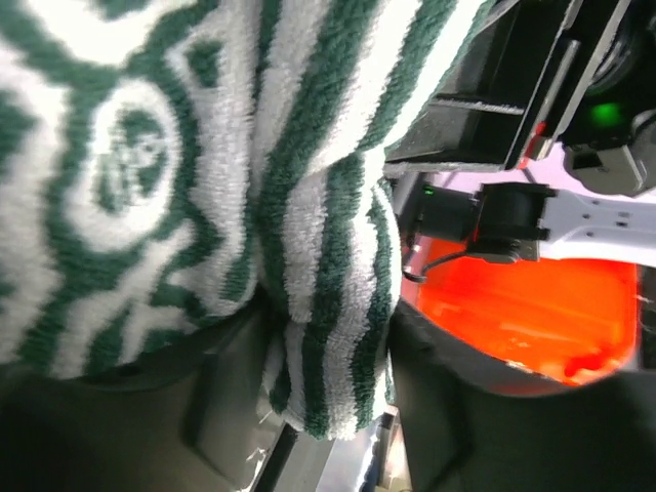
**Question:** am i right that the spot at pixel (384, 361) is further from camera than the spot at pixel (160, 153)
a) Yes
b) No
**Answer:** a

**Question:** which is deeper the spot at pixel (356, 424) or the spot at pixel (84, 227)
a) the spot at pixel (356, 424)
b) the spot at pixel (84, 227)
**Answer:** a

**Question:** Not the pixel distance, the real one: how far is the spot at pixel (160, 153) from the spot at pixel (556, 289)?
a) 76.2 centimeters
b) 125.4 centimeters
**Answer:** a

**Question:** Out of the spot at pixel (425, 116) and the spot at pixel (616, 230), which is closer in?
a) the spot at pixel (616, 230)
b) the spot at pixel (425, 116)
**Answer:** b

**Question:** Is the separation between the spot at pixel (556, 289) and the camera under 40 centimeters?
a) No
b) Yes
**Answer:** a

